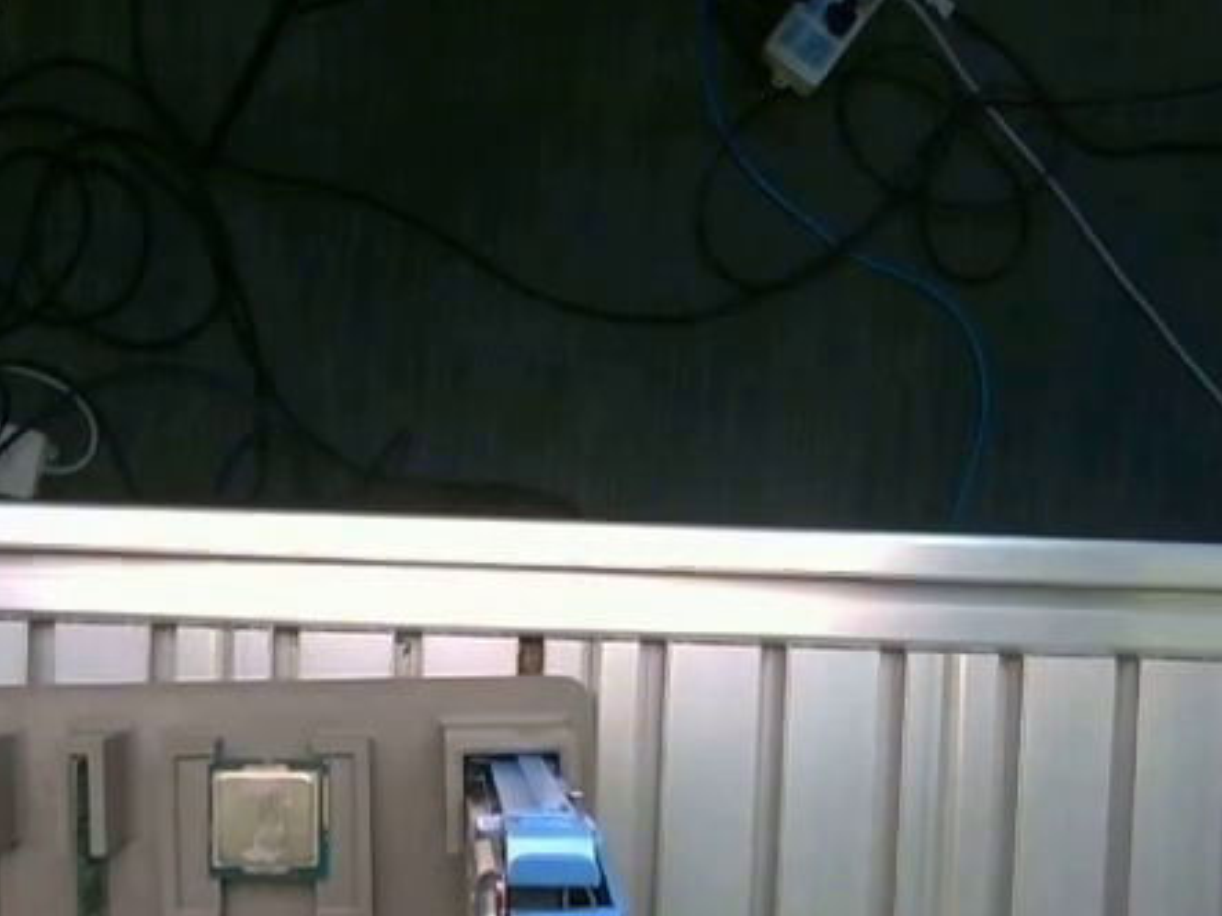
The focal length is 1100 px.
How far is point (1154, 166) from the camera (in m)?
1.19
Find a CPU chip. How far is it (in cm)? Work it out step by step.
Location: (268, 818)
Edges: (211, 819), (324, 819)
Span in the image = 324 − 211 = 113 px
Physical span ≈ 3.5 cm
Depth = focal length × physical span ÷ span in the image = 1100 × 3.5 ÷ 113 = 34.1 cm
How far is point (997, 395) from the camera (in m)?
1.20
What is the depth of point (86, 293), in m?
1.17
